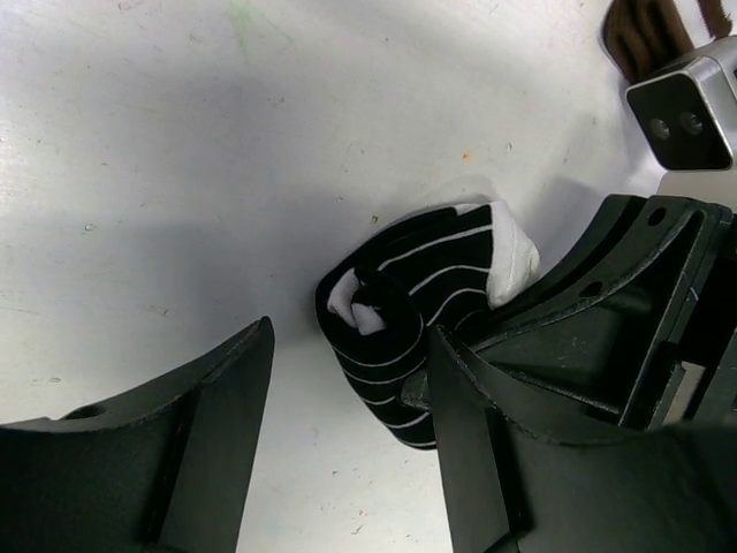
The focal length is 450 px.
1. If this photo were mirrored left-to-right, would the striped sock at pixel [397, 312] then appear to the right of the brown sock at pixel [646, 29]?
Yes.
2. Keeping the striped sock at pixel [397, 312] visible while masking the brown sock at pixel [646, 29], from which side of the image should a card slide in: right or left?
Right.
